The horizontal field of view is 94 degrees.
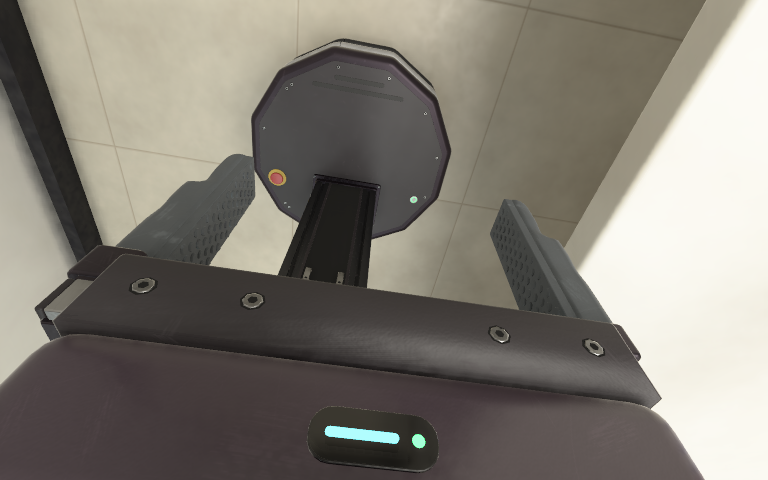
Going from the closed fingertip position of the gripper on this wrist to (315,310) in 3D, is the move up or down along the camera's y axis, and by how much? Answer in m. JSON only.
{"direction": "down", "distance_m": 0.033}

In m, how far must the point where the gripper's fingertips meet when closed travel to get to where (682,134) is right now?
0.382

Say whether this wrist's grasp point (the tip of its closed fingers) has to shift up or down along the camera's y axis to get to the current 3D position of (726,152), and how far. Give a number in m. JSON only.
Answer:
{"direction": "up", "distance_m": 0.073}

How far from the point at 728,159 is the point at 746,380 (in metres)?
0.455

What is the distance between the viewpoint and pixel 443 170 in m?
0.936

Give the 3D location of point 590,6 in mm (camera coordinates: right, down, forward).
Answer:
(541, -612, 935)

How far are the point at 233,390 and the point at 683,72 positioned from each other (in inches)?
19.09

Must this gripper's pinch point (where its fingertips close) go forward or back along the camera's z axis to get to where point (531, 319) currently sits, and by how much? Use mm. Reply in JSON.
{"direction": "back", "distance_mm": 83}

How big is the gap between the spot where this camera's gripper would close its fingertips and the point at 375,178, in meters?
0.802

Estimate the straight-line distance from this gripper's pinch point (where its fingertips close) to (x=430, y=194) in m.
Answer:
0.828

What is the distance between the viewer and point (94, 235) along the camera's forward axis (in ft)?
4.530

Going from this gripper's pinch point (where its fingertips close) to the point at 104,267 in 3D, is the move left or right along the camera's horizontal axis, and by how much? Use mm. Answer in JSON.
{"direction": "left", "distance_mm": 63}

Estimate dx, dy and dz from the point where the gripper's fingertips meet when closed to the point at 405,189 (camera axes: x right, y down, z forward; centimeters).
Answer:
(6.1, -11.7, 80.4)

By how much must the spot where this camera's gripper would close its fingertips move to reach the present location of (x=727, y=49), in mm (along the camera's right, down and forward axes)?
(314, -153, 161)

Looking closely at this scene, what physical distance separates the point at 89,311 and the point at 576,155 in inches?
52.35

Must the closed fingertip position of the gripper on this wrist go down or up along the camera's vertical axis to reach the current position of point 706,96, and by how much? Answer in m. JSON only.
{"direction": "up", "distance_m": 0.120}

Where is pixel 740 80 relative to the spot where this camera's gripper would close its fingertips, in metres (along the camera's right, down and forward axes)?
(0.340, -0.131, 0.175)

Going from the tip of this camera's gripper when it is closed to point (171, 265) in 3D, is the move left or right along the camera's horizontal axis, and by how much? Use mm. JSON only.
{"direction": "left", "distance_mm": 42}

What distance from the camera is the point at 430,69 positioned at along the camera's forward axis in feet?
3.388

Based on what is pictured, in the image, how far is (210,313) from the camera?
6.6 cm
